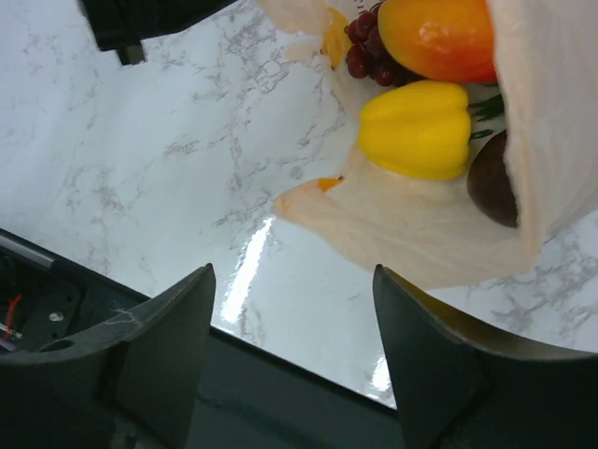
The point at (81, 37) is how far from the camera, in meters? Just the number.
0.403
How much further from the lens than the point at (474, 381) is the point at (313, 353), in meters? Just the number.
0.272
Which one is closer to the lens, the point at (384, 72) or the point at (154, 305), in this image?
point at (154, 305)
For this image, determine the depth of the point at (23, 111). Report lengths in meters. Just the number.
0.408
